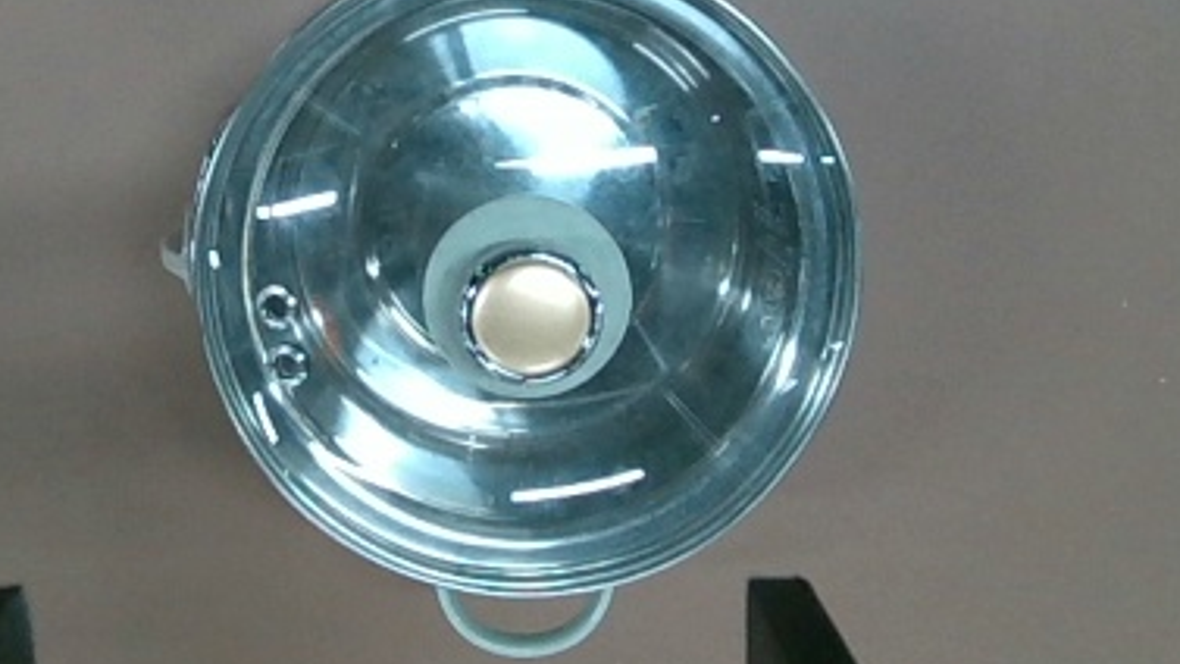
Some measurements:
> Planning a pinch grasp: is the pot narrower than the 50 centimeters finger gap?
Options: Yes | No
Yes
